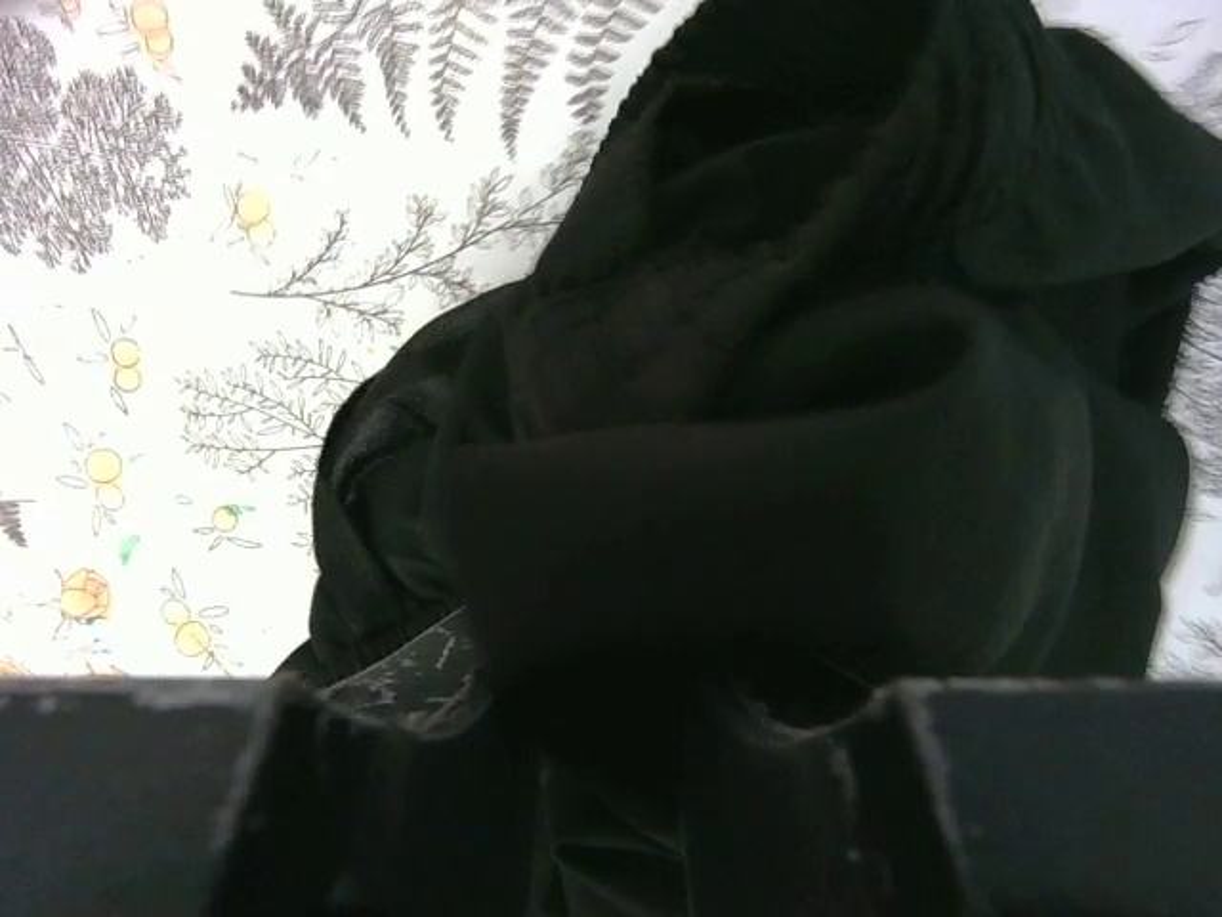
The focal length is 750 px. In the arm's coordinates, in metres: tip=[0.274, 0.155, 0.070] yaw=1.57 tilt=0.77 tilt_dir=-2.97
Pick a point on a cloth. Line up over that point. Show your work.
Cloth: at (802, 383)
Where the gripper would land: (609, 564)
Offset right in the image ≈ 0.035 m
Offset up in the image ≈ 0.035 m
Image right, in the arm's axes = (cos(yaw), sin(yaw)) = (cos(1.57), sin(1.57)) = (0.001, 1.000)
Image up, in the arm's axes = (-sin(yaw), cos(yaw)) = (-1.000, 0.001)
Move = offset right × image right + offset up × image up = 0.035 × (0.001, 1.000) + 0.035 × (-1.000, 0.001) = (-0.035, 0.035) m
New position = tip + move = (0.274, 0.155) + (-0.035, 0.035) = (0.239, 0.190) m
Distance to move = √((-0.035)² + 0.035²) = 0.049 m
Lined up before the move (within 0.02 m)? 0.049 ≥ 0.02, so no
